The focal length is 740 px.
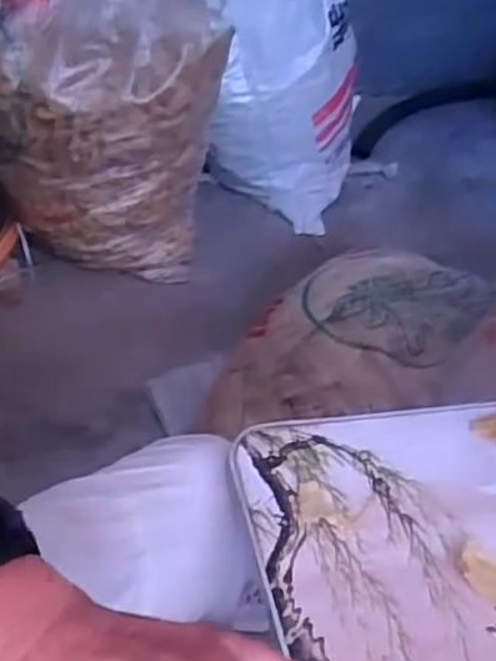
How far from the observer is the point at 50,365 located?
3.776 ft

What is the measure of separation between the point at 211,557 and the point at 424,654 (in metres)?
0.125

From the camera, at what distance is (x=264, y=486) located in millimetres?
434

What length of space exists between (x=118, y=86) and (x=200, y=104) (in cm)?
15.9

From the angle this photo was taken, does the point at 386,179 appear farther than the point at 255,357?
Yes

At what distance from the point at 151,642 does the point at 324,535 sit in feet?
0.585

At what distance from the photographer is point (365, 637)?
37.2cm

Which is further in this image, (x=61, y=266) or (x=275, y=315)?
(x=61, y=266)

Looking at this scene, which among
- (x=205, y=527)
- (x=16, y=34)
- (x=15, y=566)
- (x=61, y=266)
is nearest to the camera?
(x=15, y=566)

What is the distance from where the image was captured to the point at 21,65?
43.63 inches

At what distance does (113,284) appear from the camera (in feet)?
4.357

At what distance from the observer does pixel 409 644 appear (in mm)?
371

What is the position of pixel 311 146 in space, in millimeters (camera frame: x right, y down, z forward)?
(114, -345, 1488)

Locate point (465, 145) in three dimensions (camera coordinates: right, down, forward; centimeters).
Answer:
(47.8, -40.6, 179.9)

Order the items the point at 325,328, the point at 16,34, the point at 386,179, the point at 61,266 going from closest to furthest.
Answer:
the point at 325,328
the point at 16,34
the point at 61,266
the point at 386,179

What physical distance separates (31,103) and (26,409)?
46.4 centimetres

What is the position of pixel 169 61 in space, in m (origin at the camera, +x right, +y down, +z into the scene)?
(-0.124, -0.399, 1.151)

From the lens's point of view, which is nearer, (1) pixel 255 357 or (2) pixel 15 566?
(2) pixel 15 566

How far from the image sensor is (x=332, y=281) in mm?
1021

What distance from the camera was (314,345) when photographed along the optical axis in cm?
92.9

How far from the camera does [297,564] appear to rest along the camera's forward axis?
0.398m

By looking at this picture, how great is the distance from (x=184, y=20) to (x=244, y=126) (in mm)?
321

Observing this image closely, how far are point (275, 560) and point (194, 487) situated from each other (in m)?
0.071
